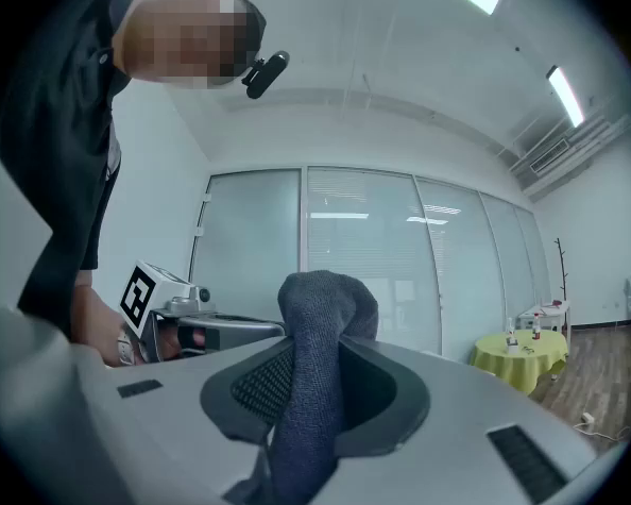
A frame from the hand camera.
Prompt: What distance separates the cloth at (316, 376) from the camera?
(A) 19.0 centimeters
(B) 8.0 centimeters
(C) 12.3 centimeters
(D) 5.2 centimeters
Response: B

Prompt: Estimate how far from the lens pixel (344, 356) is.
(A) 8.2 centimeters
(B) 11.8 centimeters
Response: A

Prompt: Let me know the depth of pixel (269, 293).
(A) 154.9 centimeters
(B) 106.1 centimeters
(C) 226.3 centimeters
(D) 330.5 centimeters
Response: B

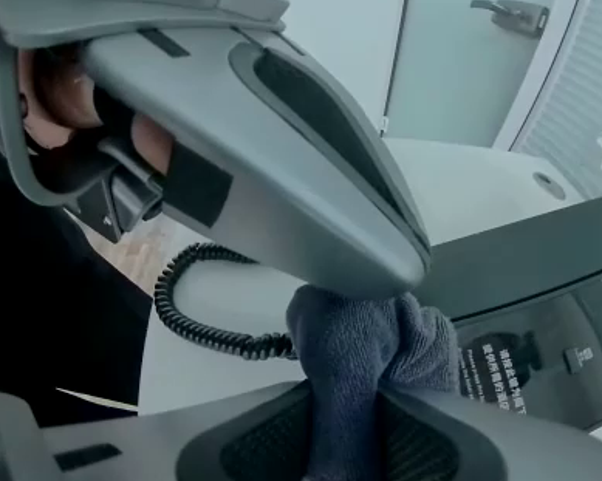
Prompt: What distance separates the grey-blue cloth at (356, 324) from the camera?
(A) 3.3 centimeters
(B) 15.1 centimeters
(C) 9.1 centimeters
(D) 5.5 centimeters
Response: C

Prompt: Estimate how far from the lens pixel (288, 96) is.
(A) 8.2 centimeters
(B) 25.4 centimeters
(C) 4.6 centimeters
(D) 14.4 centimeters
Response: A

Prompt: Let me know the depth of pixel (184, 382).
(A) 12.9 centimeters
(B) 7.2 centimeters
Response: A

